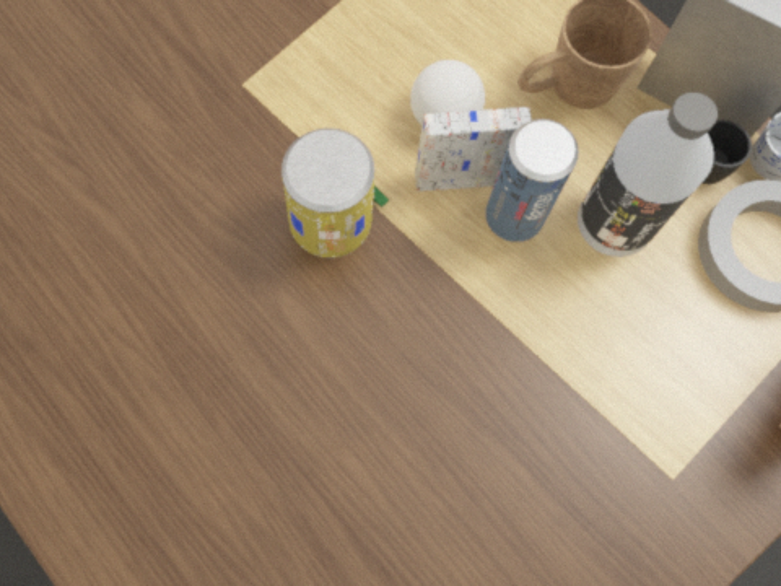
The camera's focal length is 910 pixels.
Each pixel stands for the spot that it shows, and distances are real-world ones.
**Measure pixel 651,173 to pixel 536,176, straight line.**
approx. 83 mm

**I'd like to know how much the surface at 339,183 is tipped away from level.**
approx. 0°

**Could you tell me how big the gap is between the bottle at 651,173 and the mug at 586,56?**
approx. 73 mm

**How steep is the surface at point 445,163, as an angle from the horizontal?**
approx. 90°

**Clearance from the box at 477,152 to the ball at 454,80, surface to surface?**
approx. 22 mm

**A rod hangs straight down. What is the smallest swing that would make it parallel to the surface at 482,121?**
approx. 89°

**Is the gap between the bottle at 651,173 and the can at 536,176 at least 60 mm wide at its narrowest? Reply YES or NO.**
NO

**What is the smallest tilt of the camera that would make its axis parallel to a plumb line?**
approx. 19°

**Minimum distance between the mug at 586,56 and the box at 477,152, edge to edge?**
approx. 59 mm

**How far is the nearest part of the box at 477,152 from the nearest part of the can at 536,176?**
approx. 5 mm

